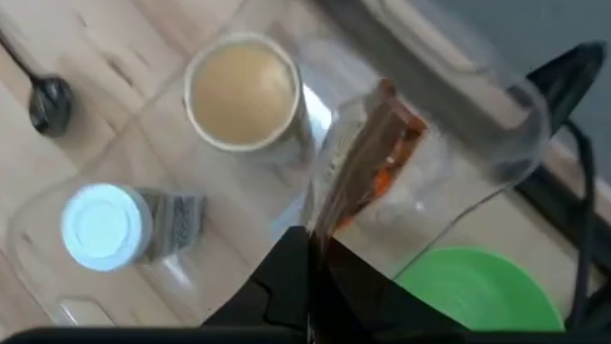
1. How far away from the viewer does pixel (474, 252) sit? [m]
About 0.270 meters
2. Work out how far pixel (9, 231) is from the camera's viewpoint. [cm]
About 32.0 centimeters
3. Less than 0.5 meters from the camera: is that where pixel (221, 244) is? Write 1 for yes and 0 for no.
1
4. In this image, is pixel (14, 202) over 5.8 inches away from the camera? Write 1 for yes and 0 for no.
1
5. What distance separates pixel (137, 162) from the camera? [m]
About 0.316 meters
